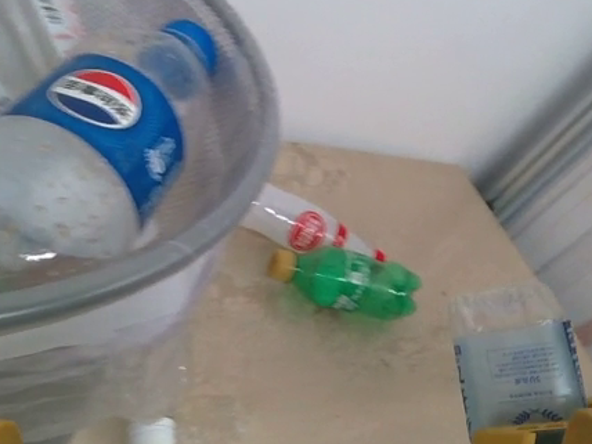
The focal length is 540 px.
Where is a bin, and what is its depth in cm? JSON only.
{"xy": [57, 356], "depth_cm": 13.9}
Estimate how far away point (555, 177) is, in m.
0.85
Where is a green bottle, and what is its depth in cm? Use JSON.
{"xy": [336, 278], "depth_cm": 51.9}
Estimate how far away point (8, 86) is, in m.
0.20
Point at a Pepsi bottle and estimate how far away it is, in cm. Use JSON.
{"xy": [47, 190], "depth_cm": 14.5}
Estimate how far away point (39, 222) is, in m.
0.14
